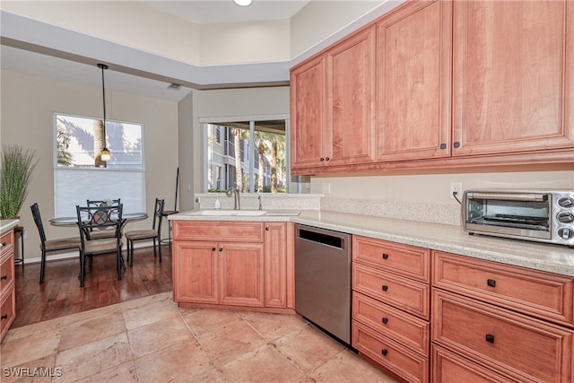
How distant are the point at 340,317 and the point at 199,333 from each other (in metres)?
1.13

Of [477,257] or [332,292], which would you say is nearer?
[477,257]

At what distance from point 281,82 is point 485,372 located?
9.66 feet

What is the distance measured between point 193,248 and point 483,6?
2639 millimetres

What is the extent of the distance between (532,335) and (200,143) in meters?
4.56

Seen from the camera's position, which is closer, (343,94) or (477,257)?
(477,257)

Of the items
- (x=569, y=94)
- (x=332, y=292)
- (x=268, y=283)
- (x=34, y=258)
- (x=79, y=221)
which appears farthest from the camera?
(x=34, y=258)

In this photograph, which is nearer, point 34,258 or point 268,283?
point 268,283

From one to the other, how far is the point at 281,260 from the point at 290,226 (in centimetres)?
32

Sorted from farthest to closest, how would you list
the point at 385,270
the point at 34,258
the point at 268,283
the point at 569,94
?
the point at 34,258 → the point at 268,283 → the point at 385,270 → the point at 569,94

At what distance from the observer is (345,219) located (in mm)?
2141

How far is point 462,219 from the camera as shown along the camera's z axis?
1.49m

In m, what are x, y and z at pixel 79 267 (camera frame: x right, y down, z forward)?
(-3.04, 1.12, 3.85)

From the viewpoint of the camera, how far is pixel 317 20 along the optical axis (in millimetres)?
2229

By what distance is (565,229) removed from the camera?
1.12 m

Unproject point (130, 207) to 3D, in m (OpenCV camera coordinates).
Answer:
(-2.96, 0.31, 4.97)

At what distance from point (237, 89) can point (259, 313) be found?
11.7 ft

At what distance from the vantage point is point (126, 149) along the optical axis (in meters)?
4.91

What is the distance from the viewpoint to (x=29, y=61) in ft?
11.7

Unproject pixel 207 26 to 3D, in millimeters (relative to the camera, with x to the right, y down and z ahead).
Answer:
(-787, -1636, 2605)

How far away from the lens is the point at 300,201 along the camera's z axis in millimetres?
2891

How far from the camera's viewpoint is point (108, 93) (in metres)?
4.65

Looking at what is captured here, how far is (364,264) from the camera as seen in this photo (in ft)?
5.64
